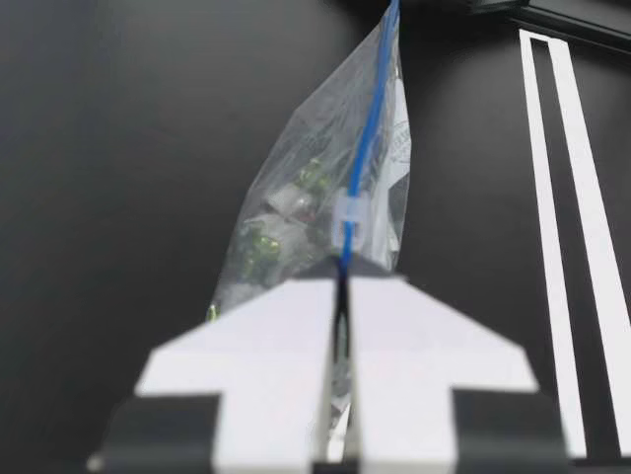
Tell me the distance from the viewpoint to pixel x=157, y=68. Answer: Roughly 42.1 cm from the viewpoint.
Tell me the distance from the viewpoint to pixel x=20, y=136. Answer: Roughly 35.2 cm from the viewpoint.
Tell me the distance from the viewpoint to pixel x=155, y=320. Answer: Roughly 28.6 cm from the viewpoint.
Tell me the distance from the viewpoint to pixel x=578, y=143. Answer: Roughly 45.5 cm from the viewpoint.
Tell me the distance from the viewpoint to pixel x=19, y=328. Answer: Roughly 27.1 cm from the viewpoint.
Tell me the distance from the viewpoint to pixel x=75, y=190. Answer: Roughly 33.2 cm from the viewpoint.
